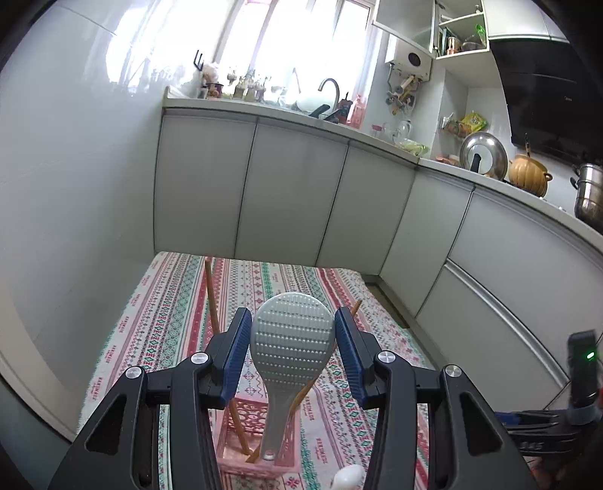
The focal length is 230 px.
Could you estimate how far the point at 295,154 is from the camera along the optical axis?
0.90 metres

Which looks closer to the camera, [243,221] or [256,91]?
[243,221]

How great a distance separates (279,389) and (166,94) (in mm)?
1013

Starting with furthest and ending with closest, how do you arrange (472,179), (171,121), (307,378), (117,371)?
(171,121)
(472,179)
(117,371)
(307,378)

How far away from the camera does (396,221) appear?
3.739 ft

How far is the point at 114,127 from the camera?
0.41 meters

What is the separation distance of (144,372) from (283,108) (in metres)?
1.59

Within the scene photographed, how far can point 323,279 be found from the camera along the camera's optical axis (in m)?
0.63

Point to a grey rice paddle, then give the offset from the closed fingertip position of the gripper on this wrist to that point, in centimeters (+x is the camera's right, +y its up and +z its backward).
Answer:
(292, 334), offset (-0.1, -0.7, 1.4)

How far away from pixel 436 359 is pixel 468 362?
6.97 inches

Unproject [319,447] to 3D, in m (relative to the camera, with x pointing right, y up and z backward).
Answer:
(0.033, -0.256, -0.226)

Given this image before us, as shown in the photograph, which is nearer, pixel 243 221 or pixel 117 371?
pixel 117 371

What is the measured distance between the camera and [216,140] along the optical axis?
2.653 ft

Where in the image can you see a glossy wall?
(68, 189)

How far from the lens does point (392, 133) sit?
1.34 metres

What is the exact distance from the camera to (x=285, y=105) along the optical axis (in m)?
1.30

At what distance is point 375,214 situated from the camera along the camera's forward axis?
109.9cm

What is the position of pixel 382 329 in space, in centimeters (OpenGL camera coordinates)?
(20.3, -17.2, -48.8)

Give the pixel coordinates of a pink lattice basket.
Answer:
(247,415)

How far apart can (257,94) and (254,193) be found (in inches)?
32.48
